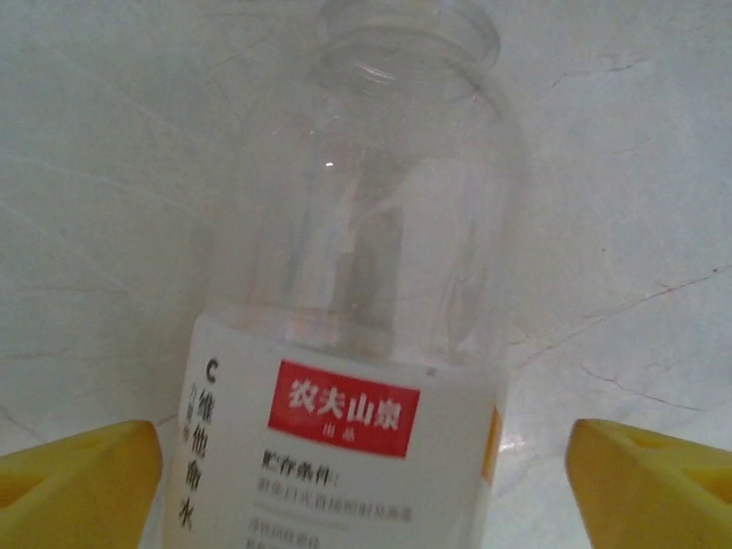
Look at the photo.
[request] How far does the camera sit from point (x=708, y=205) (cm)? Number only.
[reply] 16.3
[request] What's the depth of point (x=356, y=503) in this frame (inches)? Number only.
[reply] 2.6
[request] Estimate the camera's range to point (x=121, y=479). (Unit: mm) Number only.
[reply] 80
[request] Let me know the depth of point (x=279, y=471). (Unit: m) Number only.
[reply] 0.067
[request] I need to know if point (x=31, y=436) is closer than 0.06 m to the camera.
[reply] No.
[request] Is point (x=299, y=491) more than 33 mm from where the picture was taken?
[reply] Yes.
